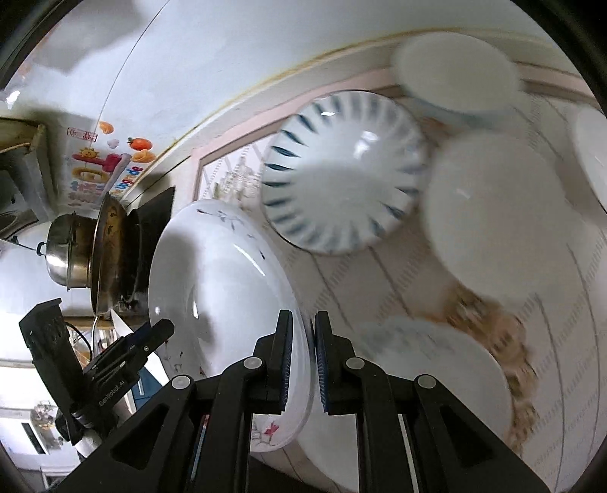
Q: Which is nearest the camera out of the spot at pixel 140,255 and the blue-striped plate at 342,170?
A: It's the blue-striped plate at 342,170.
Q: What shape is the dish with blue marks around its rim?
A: Round
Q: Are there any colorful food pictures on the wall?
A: Yes, there are colorful pictures of food on the white wall.
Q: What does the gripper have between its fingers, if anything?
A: It is holding a white plate with a small floral design by its rim.
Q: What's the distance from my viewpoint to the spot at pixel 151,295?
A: Approximately 7.2 inches.
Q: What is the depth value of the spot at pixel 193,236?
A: Maybe 6.6 inches.
